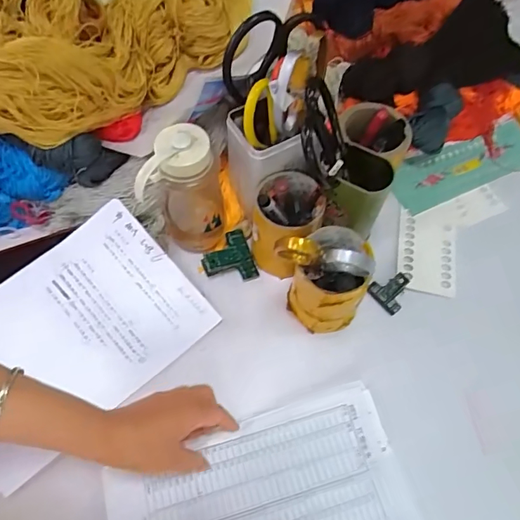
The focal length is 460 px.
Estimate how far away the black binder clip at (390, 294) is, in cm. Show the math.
Opposite edges: (404, 274), (377, 302)
Physical size ≈ 5.1 cm
Size in pixels = √((404 − 377)² + (302 − 274)²) = 39 px
Depth = focal length × physical size / size in pixels = 460 × 5.1 / 39 = 60.2 cm
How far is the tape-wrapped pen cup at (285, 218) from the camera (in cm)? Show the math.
Opposite edges: (296, 171), (276, 277)
Physical size ≈ 13.5 cm
Size in pixels = √((296 − 276)² + (277 − 171)²) = 108 px
Depth = focal length × physical size / size in pixels = 460 × 13.5 / 108 = 57.5 cm
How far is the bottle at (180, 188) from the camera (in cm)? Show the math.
Opposite edges: (182, 122), (199, 253)
Physical size ≈ 15.7 cm
Size in pixels = √((199 − 182)² + (253 − 122)²) = 132 px
Depth = focal length × physical size / size in pixels = 460 × 15.7 / 132 = 54.7 cm
